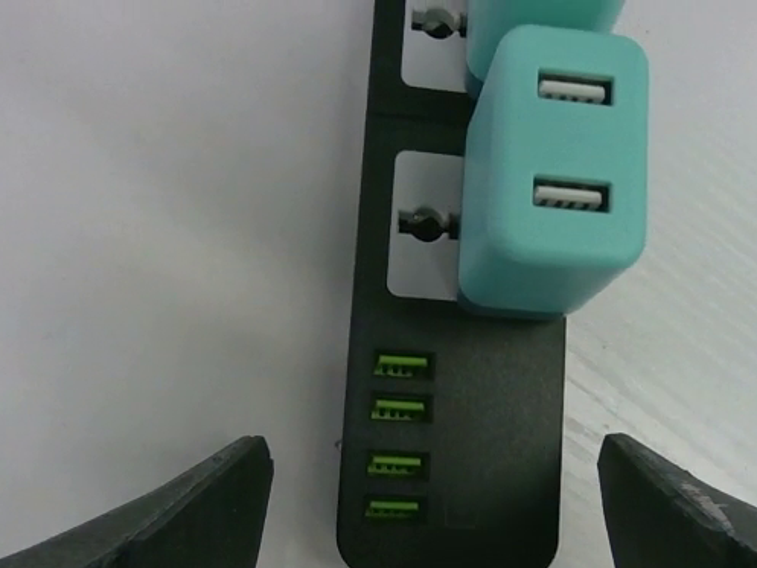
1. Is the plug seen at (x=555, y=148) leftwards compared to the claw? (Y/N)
N
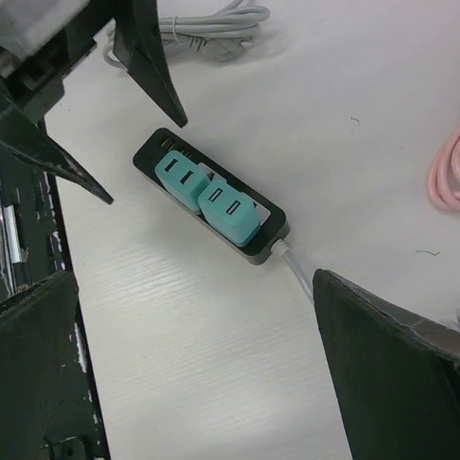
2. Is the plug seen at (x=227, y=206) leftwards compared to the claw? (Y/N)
N
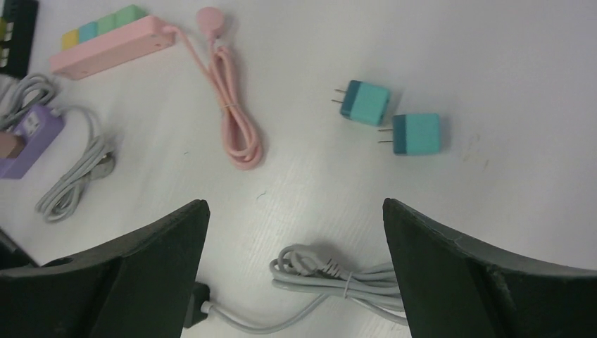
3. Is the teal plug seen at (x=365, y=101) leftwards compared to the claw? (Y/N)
N
